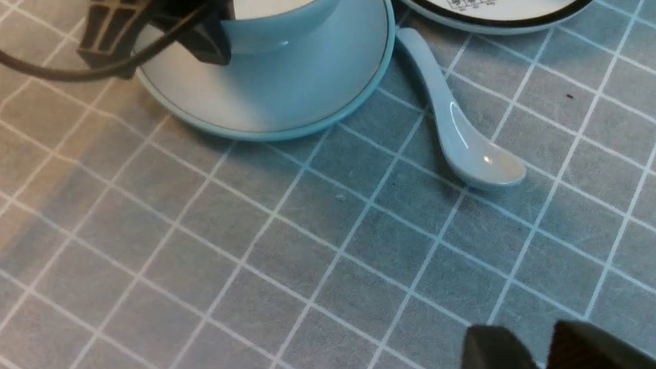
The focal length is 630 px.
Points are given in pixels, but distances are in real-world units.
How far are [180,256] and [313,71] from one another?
5.93 inches

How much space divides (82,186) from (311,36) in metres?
0.180

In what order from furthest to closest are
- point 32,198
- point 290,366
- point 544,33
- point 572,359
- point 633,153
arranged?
1. point 544,33
2. point 633,153
3. point 32,198
4. point 290,366
5. point 572,359

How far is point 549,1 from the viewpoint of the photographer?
1.555 ft

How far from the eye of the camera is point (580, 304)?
1.288 feet

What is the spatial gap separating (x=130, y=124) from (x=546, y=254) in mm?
280

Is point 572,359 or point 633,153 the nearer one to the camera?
point 572,359

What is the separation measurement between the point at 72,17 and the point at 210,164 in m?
0.154

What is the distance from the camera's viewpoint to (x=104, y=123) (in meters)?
0.417

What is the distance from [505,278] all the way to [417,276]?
0.054 metres

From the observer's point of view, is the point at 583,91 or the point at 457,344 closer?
the point at 457,344

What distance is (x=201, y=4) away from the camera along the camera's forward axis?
0.331 meters

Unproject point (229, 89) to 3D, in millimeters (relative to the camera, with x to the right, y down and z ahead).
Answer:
(-65, -63, 419)

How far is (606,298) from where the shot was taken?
396 mm

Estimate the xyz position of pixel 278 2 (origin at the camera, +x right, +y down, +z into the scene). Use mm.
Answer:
(-29, -106, 374)

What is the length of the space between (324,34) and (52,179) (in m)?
0.203

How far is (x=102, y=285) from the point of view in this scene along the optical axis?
37.2 cm

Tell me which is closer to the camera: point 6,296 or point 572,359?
point 572,359

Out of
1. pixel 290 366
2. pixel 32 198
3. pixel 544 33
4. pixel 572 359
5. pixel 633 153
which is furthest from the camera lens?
pixel 544 33

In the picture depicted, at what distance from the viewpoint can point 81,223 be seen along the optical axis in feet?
1.269

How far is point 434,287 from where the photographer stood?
1.278 feet

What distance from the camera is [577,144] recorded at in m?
0.440

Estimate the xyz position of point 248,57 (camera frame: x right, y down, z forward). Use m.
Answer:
(-0.052, -0.083, 0.417)
